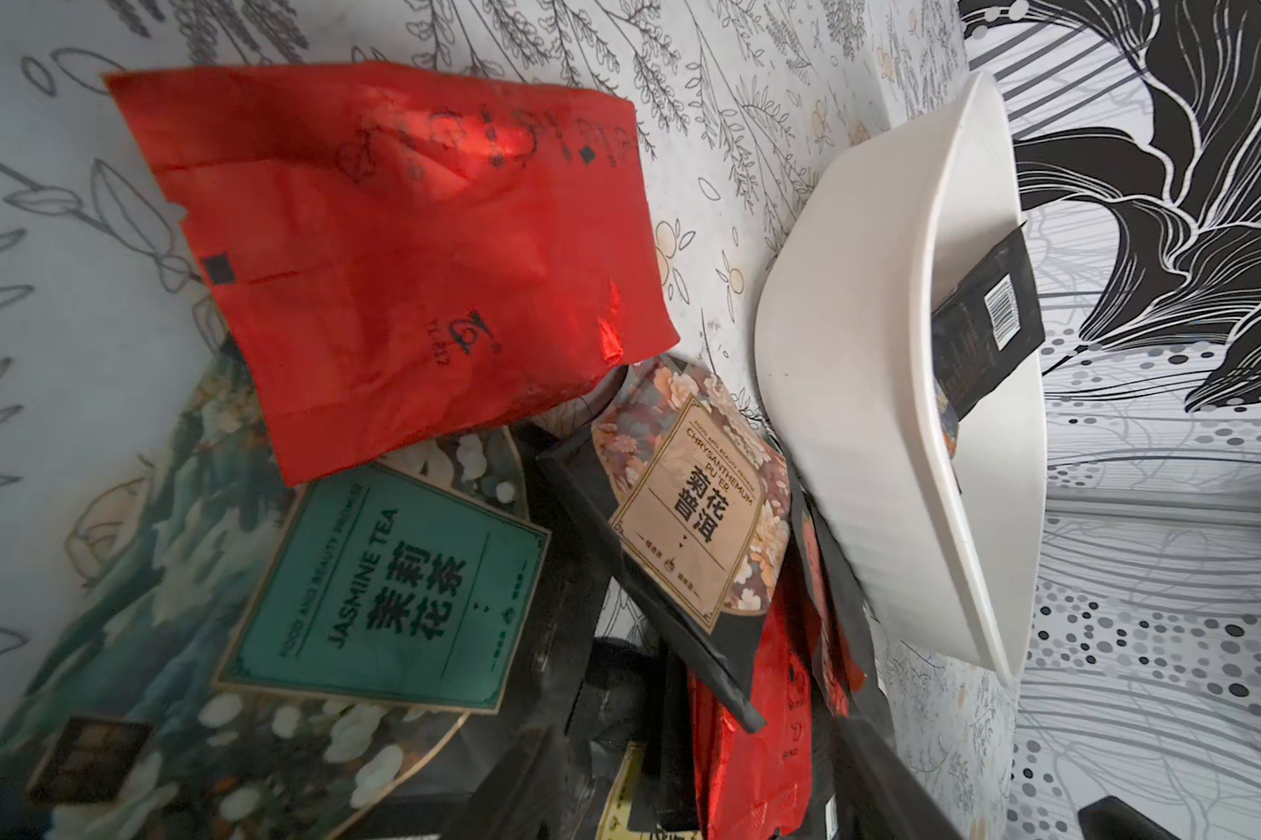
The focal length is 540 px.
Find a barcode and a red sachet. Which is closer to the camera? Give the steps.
Barcode: pixel (999, 298), depth ≈ 26.2 cm
Red sachet: pixel (418, 229), depth ≈ 8.6 cm
Compare the depths: 8.6 < 26.2
Closer to the camera: red sachet
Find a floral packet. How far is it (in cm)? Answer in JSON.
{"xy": [666, 476], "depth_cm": 13.9}
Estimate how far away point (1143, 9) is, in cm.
38.2
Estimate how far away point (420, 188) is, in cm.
8.6
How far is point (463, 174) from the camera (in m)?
0.09
